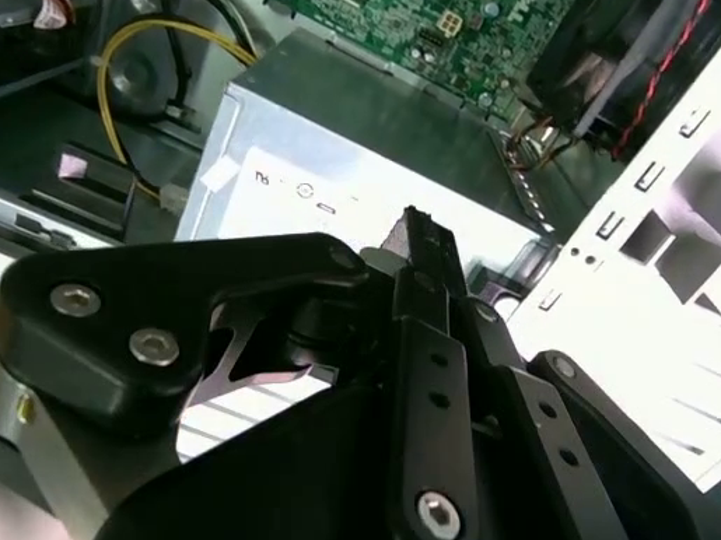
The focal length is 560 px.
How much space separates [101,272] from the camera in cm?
8.3

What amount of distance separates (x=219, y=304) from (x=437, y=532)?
0.049 metres

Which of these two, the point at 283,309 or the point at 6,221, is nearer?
the point at 283,309

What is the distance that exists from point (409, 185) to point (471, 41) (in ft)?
0.489

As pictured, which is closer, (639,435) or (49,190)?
(639,435)

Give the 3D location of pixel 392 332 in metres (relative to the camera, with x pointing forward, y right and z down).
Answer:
(0.098, 0.006, 0.011)

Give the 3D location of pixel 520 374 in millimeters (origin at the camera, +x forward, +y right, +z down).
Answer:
(98, 29, 19)

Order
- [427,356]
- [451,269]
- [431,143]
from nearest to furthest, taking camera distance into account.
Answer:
[427,356]
[451,269]
[431,143]

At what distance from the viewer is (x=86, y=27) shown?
1.062ft

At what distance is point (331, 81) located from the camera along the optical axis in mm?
262

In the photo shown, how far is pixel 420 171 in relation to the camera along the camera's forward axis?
0.215 meters

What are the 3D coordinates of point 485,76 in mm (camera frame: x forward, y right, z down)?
(326, 74, -114)

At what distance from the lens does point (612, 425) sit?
0.100 meters

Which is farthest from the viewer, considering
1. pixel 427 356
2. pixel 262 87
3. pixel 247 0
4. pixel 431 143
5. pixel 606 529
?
pixel 247 0

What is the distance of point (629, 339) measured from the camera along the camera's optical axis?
1.422ft

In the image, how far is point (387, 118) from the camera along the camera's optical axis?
0.256m

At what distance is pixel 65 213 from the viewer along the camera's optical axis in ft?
0.745

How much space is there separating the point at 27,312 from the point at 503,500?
69mm

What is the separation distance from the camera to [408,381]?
8.3cm

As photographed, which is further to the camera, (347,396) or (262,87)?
(262,87)

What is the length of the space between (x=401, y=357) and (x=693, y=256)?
0.359 metres

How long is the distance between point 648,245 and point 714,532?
30.3cm

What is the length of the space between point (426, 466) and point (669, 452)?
0.529 metres
